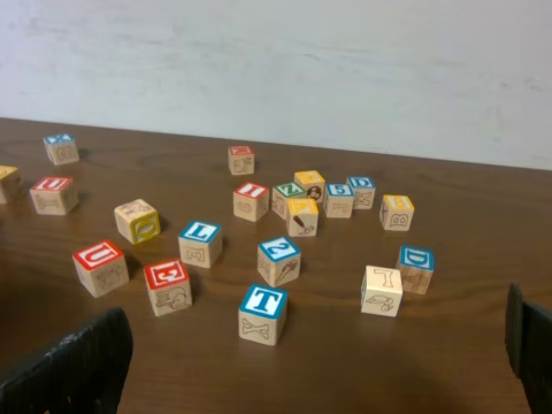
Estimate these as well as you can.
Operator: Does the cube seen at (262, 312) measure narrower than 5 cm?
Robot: yes
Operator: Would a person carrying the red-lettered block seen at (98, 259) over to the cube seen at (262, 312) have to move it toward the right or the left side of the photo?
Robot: right
